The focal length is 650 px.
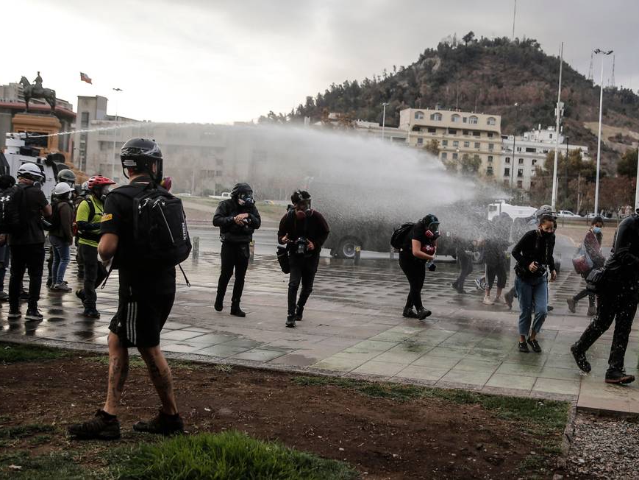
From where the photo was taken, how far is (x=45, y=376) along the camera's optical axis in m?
5.54

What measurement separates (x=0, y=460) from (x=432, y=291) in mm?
11851

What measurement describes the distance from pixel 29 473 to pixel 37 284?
532 cm

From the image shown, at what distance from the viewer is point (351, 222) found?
23.3 meters

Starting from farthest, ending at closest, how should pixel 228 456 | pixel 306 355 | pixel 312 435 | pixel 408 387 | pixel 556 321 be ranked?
pixel 556 321 → pixel 306 355 → pixel 408 387 → pixel 312 435 → pixel 228 456

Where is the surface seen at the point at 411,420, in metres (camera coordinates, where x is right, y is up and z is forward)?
(0.68, -1.33, 4.81)

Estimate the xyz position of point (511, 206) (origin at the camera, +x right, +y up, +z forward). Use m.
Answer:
(7.73, 1.35, 26.39)

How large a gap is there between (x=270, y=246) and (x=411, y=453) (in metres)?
22.9

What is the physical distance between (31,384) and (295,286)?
448 cm

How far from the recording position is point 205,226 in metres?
42.6

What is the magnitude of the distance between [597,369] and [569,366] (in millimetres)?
280

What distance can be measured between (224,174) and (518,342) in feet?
66.3

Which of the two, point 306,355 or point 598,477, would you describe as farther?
point 306,355

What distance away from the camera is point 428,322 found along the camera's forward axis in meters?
9.96

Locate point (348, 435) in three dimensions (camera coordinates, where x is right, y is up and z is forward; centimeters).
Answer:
(19, -131, 439)

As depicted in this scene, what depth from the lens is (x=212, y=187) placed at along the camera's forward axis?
32224 millimetres

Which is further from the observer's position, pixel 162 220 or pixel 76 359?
pixel 76 359

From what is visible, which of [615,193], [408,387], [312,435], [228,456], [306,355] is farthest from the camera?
[615,193]

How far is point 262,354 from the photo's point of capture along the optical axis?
22.9 ft

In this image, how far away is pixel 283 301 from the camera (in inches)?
454

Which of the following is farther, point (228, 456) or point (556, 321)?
point (556, 321)

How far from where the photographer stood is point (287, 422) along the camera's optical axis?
4.57 metres

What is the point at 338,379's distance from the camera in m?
5.98
